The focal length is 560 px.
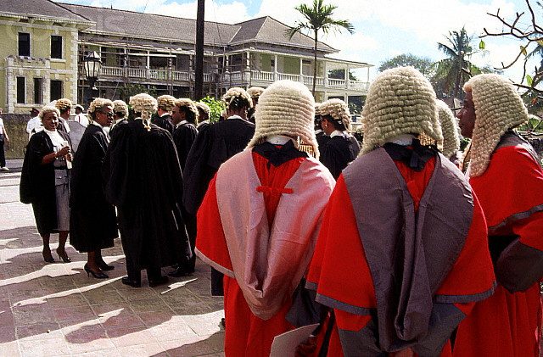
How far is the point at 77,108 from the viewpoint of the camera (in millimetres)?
14375

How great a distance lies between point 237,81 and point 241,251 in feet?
126

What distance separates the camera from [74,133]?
12438 mm

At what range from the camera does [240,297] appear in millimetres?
3432

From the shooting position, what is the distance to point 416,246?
95.3 inches

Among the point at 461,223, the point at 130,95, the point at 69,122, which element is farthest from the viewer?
the point at 130,95

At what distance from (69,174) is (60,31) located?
3111cm

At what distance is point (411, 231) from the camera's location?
7.94 ft

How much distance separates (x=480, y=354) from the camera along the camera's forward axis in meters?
3.02

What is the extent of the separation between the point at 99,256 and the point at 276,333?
4492 millimetres

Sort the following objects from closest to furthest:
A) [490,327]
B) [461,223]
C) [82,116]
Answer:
[461,223]
[490,327]
[82,116]

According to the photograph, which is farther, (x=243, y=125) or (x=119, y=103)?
(x=119, y=103)

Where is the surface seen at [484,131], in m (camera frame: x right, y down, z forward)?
(1.30, -0.29, 3.43)

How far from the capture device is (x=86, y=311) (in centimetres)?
581

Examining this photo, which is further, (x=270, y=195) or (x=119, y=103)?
(x=119, y=103)

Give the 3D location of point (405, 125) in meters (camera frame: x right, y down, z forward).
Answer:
(0.61, -0.24, 2.57)

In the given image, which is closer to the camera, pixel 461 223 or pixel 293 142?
pixel 461 223

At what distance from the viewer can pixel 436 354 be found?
8.00 ft

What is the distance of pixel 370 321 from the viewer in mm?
2422

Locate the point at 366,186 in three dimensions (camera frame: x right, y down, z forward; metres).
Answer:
(0.42, 0.03, 2.46)

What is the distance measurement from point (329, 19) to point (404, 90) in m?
32.1

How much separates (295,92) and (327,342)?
61.4 inches

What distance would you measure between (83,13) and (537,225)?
4230 centimetres
